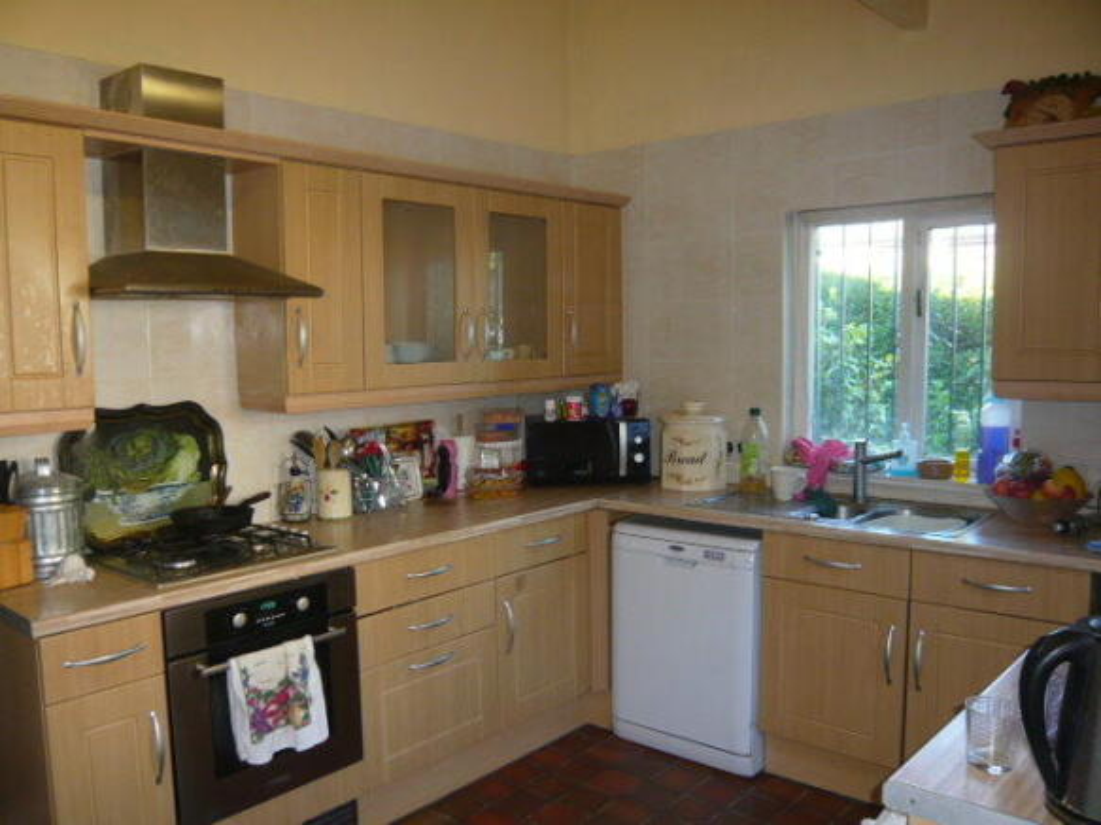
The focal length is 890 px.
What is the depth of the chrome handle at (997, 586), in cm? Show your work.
Endpoints: (960, 582), (1033, 591)
Actual size ≈ 21.5 cm
Apparent size = √((1033 − 960)² + (591 − 582)²) = 74 px
Depth = focal length × actual size ÷ apparent size = 890 × 21.5 ÷ 74 = 258.6 cm
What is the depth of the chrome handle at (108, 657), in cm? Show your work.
Endpoints: (62, 668), (145, 649)
Actual size ≈ 20.2 cm
Apparent size = √((145 − 62)² + (668 − 649)²) = 85 px
Depth = focal length × actual size ÷ apparent size = 890 × 20.2 ÷ 85 = 211.5 cm
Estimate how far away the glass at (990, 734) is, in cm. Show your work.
Endpoints: (991, 695), (991, 774)
Actual size ≈ 11.2 cm
Apparent size = 774 − 695 = 79 px
Depth = focal length × actual size ÷ apparent size = 890 × 11.2 ÷ 79 = 126.2 cm
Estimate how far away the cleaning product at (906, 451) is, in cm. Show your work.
Endpoints: (908, 423), (898, 476)
Actual size ≈ 21.2 cm
Apparent size = √((908 − 898)² + (476 − 423)²) = 54 px
Depth = focal length × actual size ÷ apparent size = 890 × 21.2 ÷ 54 = 349.4 cm
